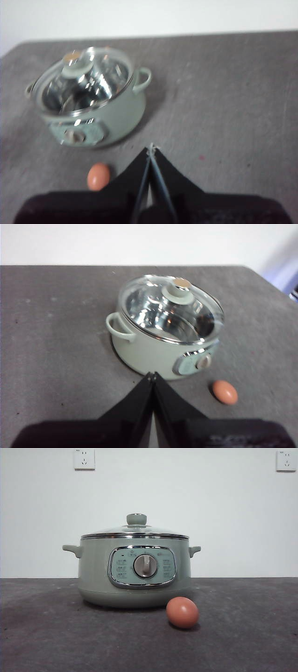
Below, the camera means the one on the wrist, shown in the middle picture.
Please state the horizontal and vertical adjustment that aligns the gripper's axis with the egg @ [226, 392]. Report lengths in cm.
16.1 centimetres right, then 20.5 centimetres down
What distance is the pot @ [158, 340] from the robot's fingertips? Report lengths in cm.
24.8 centimetres
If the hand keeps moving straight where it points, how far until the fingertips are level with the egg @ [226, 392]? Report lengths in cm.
27.6 centimetres
